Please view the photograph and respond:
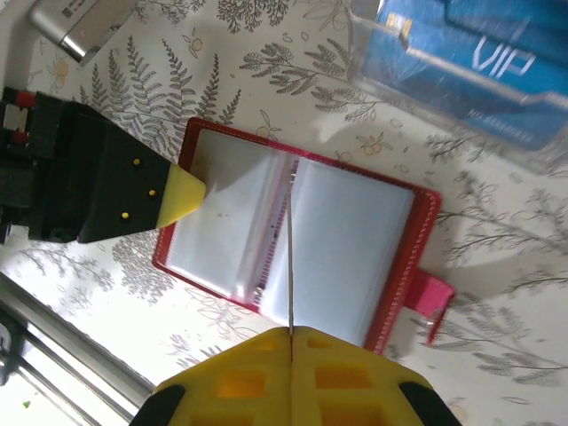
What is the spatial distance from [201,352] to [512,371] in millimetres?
186

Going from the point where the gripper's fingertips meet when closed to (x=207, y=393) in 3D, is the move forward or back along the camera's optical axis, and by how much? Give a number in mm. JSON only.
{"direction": "back", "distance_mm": 33}

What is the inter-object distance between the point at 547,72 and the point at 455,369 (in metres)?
0.143

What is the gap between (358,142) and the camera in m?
0.186

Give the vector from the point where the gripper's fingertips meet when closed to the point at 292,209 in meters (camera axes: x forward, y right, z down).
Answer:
(0.102, 0.002, -0.037)

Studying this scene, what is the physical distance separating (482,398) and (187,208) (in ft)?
0.611

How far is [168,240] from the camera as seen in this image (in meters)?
0.231

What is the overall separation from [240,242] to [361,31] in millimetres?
130

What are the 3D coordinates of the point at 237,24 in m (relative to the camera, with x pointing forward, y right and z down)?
(0.206, -0.029, -0.113)

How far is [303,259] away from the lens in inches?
7.61

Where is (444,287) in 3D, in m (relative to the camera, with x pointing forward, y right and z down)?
(0.175, 0.080, 0.038)

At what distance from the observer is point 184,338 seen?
244 millimetres

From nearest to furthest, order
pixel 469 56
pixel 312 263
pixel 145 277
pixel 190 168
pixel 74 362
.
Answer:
pixel 469 56 < pixel 312 263 < pixel 190 168 < pixel 145 277 < pixel 74 362

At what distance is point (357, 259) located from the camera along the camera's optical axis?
18.3 centimetres

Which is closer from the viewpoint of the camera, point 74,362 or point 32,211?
point 32,211

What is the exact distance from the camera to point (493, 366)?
0.563 ft

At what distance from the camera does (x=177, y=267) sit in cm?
22.9

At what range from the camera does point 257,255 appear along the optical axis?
206mm

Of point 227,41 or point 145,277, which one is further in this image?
point 145,277

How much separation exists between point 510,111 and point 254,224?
138 millimetres

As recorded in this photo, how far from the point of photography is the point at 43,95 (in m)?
0.132

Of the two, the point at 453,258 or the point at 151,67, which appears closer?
the point at 453,258

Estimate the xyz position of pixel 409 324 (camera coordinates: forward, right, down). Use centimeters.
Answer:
(18.5, 6.6, 6.0)

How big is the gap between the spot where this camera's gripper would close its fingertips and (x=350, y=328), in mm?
104

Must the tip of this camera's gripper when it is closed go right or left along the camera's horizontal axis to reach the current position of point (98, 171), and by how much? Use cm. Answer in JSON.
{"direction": "left", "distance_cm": 9.0}

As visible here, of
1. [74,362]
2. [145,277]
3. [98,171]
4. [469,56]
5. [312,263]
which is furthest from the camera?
[74,362]

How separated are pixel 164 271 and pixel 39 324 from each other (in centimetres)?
16.8
